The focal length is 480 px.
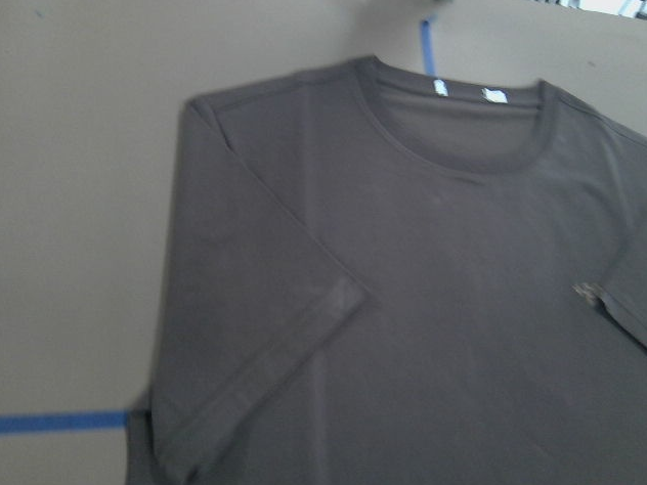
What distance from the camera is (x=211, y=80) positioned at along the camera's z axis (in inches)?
14.74

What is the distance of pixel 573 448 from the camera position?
32.8 centimetres

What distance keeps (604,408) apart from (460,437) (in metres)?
0.119

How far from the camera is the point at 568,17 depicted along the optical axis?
0.507 metres

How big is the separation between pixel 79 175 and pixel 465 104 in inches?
12.53

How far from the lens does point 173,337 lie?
296mm

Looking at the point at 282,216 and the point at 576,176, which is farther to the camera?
the point at 576,176

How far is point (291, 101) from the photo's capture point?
38.3 cm

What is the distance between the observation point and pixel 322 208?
1.160ft

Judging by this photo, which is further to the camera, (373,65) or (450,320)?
(373,65)

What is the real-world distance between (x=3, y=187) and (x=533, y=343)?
1.250ft

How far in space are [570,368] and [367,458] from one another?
17.1cm

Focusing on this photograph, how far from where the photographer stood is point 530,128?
0.434 metres

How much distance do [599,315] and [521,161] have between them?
0.143 metres

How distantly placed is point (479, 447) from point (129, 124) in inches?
12.98

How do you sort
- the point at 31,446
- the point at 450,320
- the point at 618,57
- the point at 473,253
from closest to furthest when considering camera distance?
the point at 31,446
the point at 450,320
the point at 473,253
the point at 618,57

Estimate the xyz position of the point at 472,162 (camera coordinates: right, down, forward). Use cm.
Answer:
(12.6, -6.8, 40.3)

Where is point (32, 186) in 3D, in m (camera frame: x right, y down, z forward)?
(-0.190, -0.036, 0.311)

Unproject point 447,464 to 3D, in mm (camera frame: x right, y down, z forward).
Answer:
(80, 142, 304)

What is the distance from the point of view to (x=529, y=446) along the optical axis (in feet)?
1.054

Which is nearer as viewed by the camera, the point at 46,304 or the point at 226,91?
the point at 46,304

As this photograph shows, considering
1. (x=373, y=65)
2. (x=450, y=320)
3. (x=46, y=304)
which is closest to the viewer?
(x=46, y=304)

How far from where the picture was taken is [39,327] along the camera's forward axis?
0.922ft
